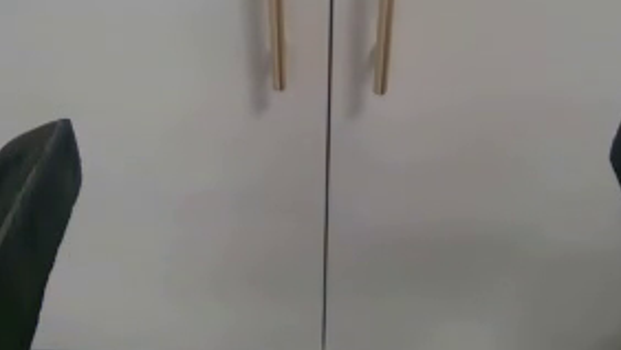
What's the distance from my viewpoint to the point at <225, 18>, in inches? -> 22.5 in
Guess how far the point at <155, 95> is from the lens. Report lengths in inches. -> 24.9 in
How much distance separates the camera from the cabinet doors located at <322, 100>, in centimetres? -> 63.2 cm
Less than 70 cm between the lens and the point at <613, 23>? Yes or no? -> yes
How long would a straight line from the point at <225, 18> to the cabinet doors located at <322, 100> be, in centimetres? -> 11.5 cm
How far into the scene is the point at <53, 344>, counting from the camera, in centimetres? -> 91.8 cm
